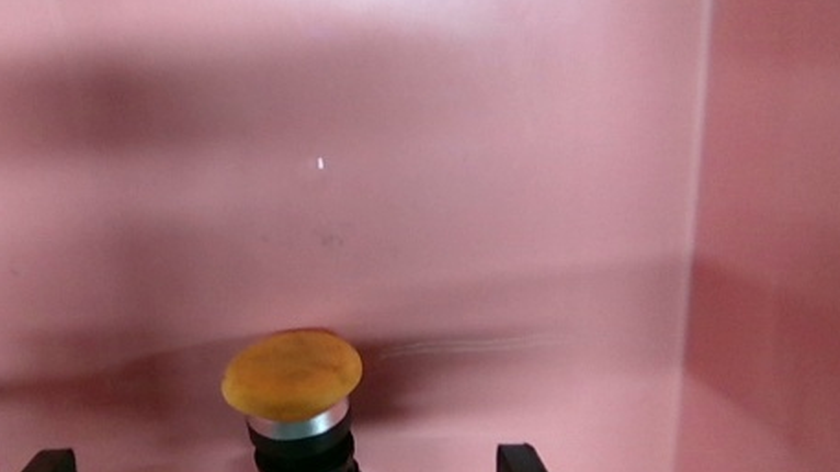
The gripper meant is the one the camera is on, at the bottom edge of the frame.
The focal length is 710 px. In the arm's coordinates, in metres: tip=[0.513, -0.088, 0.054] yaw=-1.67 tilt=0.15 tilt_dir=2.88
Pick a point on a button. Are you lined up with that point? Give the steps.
Button: at (295, 465)
Going straight down, the gripper lands at: (296, 396)
Error right in the picture ≈ 0.000 m
Error up in the picture ≈ -0.018 m
Picture right, in the arm's axes = (cos(yaw), sin(yaw)) = (cos(-1.67), sin(-1.67)) = (-0.099, -0.995)
Picture up, in the arm's axes = (-sin(yaw), cos(yaw)) = (0.995, -0.099)
Move = error right × picture right + error up × picture up = 0.000 × (-0.099, -0.995) + (-0.018) × (0.995, -0.099) = (-0.018, 0.002) m
Goal = tip + move = (0.513, -0.088) + (-0.018, 0.002) = (0.495, -0.086) m
Length of the move = √((-0.018)² + 0.002²) = 0.018 m
Lined up (within 0.02 m)? 0.018 < 0.02, so yes
